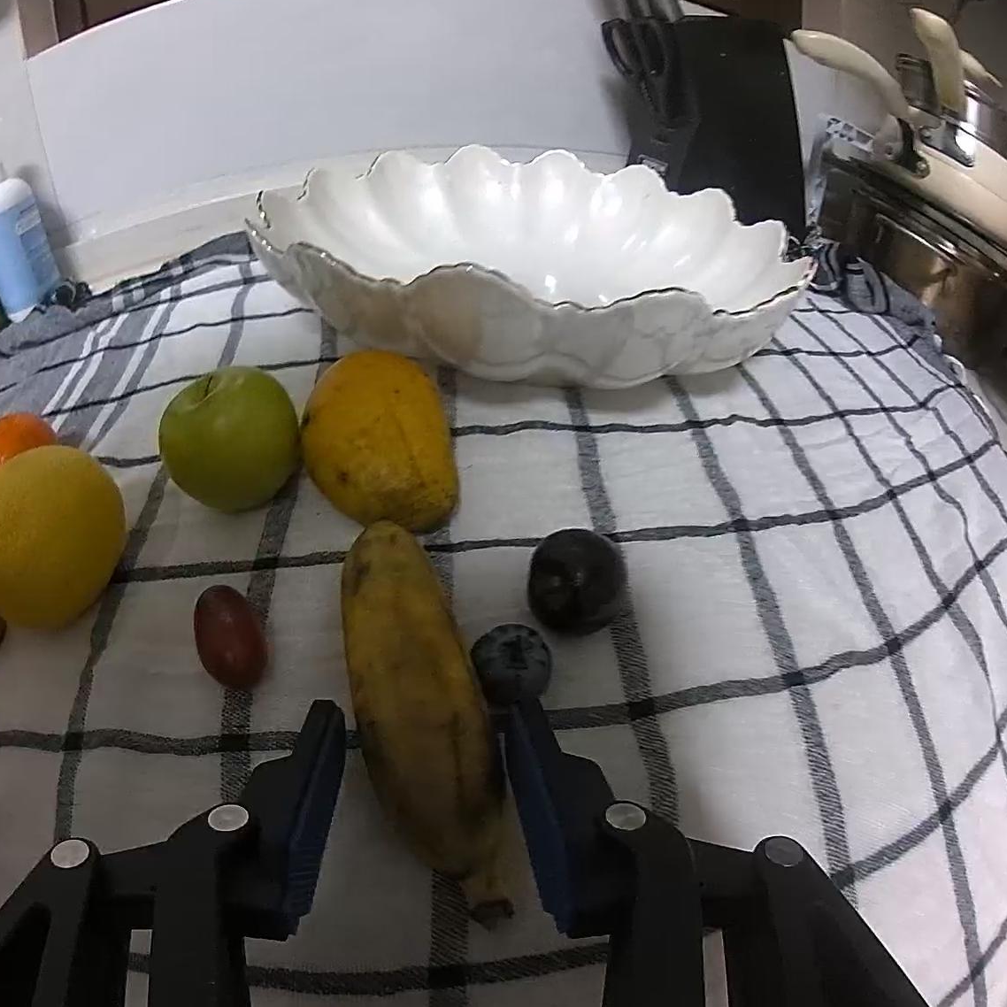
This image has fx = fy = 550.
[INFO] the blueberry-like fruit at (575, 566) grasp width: 2.7 cm.
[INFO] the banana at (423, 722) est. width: 2.8 cm.
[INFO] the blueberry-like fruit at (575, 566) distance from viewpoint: 13.7 cm.
